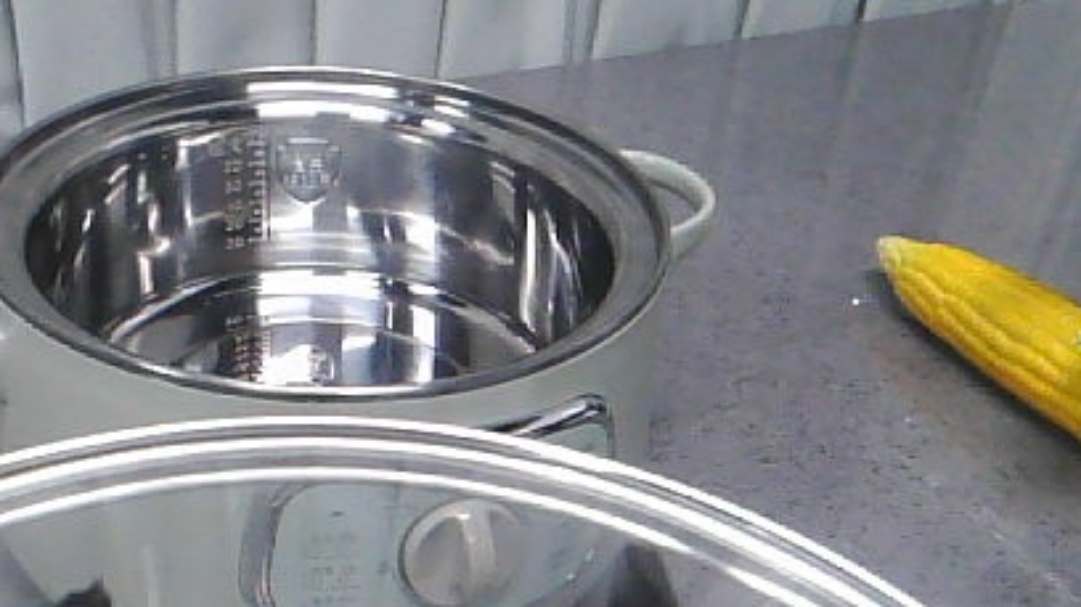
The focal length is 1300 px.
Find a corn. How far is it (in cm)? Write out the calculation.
Pixel: (1013, 324)
Edge pixels: (1004, 385), (1060, 295)
Size in pixels = sqrt((1060 - 1004)^2 + (385 - 295)^2) = 106 px
True size: about 4.8 cm
Distance from the camera = focal length * true size / size in pixels = 1300 * 4.8 / 106 = 58.9 cm
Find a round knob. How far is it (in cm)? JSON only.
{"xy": [464, 550], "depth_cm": 35.6}
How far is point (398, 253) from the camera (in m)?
0.551
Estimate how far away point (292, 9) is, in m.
0.833
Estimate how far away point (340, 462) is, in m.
0.193
